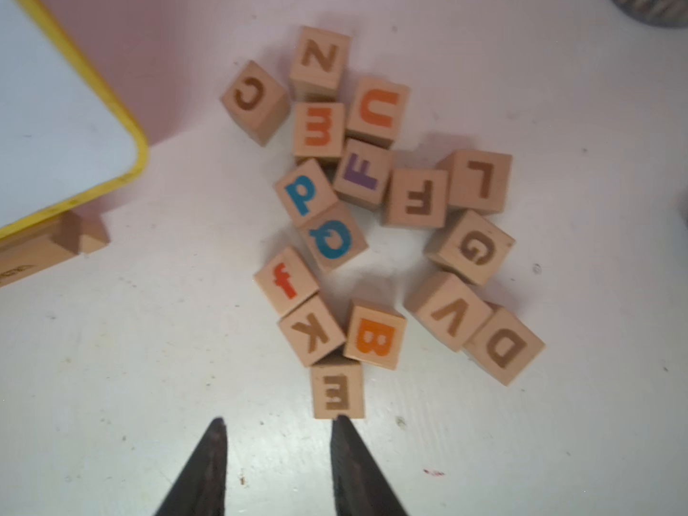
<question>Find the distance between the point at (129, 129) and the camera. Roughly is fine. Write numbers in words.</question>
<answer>fourteen centimetres</answer>
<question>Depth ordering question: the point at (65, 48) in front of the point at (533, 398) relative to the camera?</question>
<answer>yes</answer>
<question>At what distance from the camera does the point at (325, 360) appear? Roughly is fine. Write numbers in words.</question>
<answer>twenty centimetres</answer>
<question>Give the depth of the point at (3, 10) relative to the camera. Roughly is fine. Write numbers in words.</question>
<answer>nine centimetres</answer>
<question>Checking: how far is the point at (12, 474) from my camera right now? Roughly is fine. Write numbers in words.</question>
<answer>twenty-one centimetres</answer>
